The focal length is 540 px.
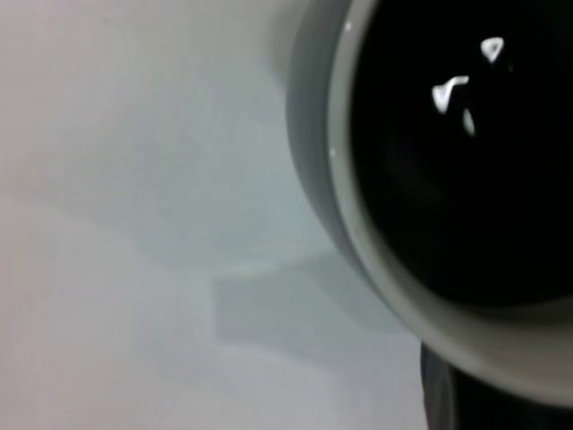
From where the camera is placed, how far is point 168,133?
0.170 metres

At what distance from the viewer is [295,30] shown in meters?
0.164

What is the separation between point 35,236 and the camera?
7.08 inches

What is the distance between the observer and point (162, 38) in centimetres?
16.6

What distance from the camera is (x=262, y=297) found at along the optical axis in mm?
177

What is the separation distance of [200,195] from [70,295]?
0.057 metres

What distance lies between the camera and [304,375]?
181 millimetres

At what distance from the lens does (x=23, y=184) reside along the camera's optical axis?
177mm

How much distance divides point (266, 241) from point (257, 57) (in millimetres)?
57

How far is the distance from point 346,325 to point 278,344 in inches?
0.92

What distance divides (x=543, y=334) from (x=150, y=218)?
0.383 feet

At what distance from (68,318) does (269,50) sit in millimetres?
110

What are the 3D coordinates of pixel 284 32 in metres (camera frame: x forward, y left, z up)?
(0.164, -0.001, 0.056)

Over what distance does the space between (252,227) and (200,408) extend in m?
0.065

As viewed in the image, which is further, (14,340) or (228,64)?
(14,340)

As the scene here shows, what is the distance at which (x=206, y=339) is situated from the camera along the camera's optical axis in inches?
7.11

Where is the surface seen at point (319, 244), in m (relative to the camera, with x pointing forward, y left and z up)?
(0.175, -0.012, -0.008)

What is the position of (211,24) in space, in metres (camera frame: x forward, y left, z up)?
(0.165, 0.021, 0.059)

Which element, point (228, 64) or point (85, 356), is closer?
point (228, 64)

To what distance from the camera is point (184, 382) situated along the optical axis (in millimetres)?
186
